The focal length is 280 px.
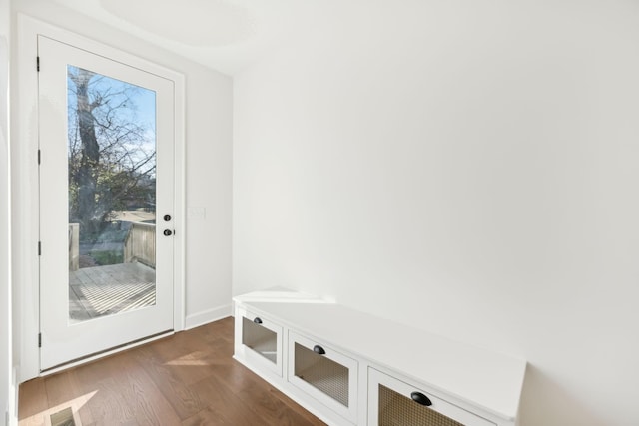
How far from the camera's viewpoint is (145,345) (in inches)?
94.2

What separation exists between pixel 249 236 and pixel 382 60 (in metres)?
1.96

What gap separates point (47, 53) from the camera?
1.92 metres

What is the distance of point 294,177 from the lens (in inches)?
94.3

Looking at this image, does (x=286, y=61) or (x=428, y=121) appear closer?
(x=428, y=121)

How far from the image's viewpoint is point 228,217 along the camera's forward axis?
3039 mm

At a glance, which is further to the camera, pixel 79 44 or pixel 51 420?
pixel 79 44

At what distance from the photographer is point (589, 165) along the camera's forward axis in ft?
3.93

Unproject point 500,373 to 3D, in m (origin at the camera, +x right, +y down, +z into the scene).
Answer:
(0.81, 0.72, 1.27)

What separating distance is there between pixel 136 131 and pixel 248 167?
3.20ft

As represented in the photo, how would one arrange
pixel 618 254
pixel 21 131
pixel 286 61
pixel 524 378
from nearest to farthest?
pixel 618 254 < pixel 524 378 < pixel 21 131 < pixel 286 61

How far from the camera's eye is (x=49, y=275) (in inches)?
77.5

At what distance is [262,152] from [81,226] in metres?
1.53

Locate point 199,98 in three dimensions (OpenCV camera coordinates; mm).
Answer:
(-1172, -1118, 2752)

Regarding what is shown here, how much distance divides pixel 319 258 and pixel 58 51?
7.76 feet

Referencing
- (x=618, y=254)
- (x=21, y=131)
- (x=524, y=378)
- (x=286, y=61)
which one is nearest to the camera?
(x=618, y=254)

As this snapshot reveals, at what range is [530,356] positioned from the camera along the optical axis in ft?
4.43

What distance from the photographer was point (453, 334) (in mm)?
1578

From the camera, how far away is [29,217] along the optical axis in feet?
6.14

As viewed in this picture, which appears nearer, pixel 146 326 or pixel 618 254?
pixel 618 254

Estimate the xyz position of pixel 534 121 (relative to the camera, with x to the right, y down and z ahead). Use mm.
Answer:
(999, -426, 1312)

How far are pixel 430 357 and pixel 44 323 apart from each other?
8.30ft

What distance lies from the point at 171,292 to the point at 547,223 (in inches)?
112
